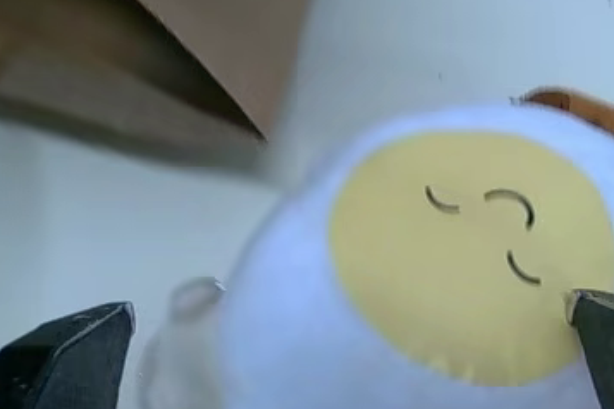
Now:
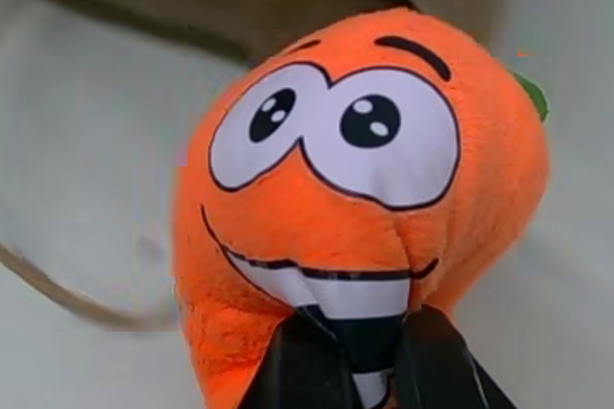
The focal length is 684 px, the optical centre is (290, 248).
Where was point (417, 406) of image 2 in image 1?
on the gripper
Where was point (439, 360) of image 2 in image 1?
on the gripper
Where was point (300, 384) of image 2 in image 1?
on the gripper
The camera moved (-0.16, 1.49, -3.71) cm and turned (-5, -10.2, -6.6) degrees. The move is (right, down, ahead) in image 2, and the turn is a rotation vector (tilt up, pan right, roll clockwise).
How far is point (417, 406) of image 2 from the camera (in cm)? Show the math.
In image 1: it moves with the camera, so can't triangulate
Depth ≈ 7.0 cm
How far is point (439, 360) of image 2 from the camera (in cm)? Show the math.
In image 1: it moves with the camera, so can't triangulate
Depth ≈ 7.6 cm
